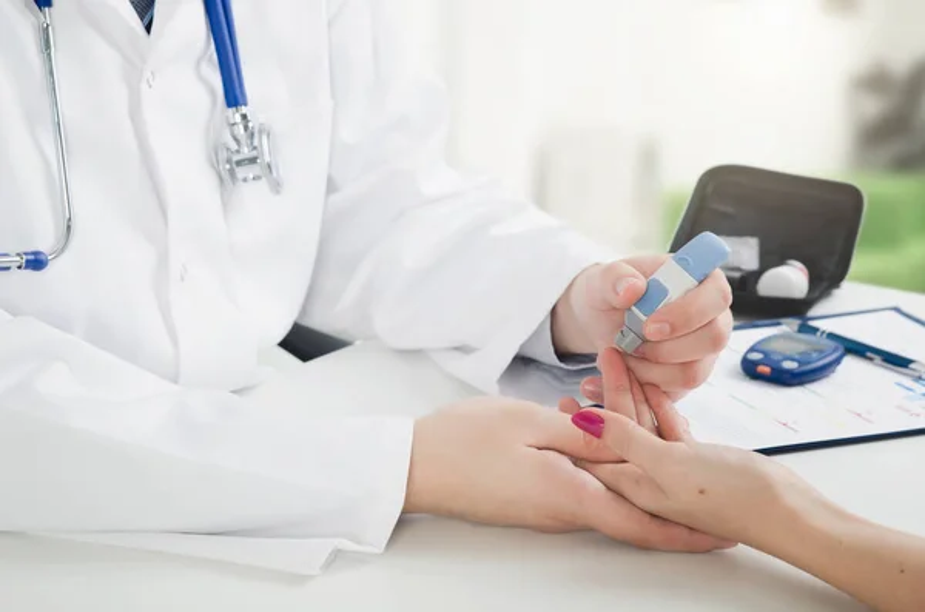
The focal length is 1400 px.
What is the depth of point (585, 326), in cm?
103.9
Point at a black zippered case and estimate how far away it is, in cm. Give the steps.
Pixel: (776, 230)
Edges: (686, 208), (853, 250)
Apparent span = √((853 - 686)² + (250 - 208)²) = 172 px
True span ≈ 15.7 cm
Depth = focal length · true span / apparent span = 1400 · 15.7 / 172 = 127.8 cm
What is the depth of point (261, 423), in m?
0.861
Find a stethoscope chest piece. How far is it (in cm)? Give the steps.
Pixel: (248, 153)
Edges: (232, 110), (275, 193)
Apparent span = √((275 - 232)² + (193 - 110)²) = 93 px
True span ≈ 7.0 cm
Depth = focal length · true span / apparent span = 1400 · 7.0 / 93 = 105.4 cm
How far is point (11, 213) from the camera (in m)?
0.953
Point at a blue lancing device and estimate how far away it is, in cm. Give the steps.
Pixel: (672, 284)
Edges: (615, 342), (717, 236)
Apparent span = √((717 - 615)² + (342 - 236)²) = 147 px
True span ≈ 9.4 cm
Depth = focal length · true span / apparent span = 1400 · 9.4 / 147 = 89.5 cm
